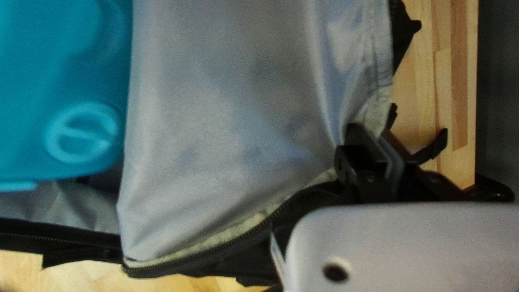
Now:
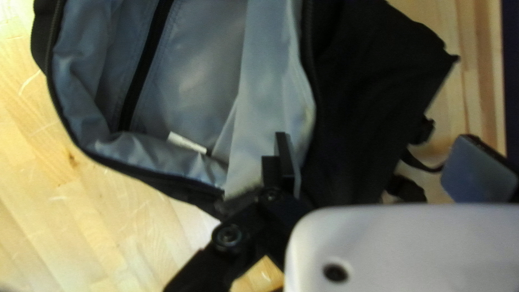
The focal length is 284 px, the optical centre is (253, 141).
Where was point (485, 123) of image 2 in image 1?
[456, 114]
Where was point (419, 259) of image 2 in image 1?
on the gripper
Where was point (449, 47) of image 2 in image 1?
[419, 19]
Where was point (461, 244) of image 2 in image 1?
on the gripper
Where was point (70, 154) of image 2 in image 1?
out of view
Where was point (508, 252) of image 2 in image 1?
on the gripper
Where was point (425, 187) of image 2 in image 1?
hidden
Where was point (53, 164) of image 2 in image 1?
out of view
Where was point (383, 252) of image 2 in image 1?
on the gripper
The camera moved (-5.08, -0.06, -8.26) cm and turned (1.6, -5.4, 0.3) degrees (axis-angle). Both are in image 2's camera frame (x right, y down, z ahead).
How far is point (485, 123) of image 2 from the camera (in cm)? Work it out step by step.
In image 1: (456, 114)
Lens distortion: small
Corrected for the turn = (456, 114) rotated by (-1.6, 5.4, -0.3) degrees = (499, 119)
Parallax in x = 499 − 485 = 14 px
Pixels from centre = 499 − 253 = 246 px
Depth = (focal length × move right − pixels from centre × move ahead) ÷ parallax = (284 × (-5.08) − 246 × (-8.26)) ÷ 14 = (-1442.72 − (-2031.96)) ÷ 14 = 589.24 ÷ 14 = 42.1 cm
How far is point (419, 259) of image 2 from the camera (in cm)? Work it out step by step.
In image 1: it moves with the camera, so can't triangulate
Estimated depth ≈ 6.7 cm
